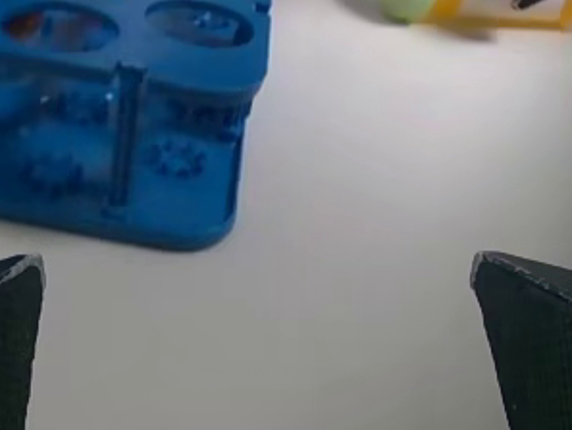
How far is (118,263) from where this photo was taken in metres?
0.182

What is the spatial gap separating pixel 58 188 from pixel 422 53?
0.615 ft

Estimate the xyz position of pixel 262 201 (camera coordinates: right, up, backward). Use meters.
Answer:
(-0.007, 0.004, -0.216)

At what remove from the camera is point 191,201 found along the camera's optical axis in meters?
0.201

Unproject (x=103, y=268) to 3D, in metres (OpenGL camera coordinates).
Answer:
(-0.044, -0.013, -0.179)

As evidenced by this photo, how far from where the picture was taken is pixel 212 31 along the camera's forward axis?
20.9cm

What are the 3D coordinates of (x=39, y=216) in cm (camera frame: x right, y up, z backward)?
(-6.1, 0.0, -18.4)

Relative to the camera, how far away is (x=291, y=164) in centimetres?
23.5

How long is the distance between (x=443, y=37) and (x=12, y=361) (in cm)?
29.3

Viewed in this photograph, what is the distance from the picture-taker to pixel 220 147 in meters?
0.226

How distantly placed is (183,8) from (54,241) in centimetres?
7.3

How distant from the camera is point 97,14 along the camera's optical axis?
0.190m

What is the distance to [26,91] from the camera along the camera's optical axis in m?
0.210

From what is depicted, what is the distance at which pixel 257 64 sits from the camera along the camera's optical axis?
187 millimetres

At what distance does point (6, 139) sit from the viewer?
0.200 m
